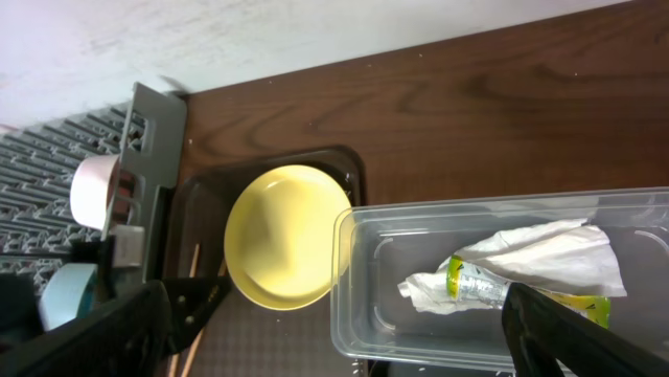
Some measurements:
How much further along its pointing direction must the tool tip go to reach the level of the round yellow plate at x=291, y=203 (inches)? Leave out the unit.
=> 13.5
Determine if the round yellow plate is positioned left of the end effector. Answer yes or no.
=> Yes.
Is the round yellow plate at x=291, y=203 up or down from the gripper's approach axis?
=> down
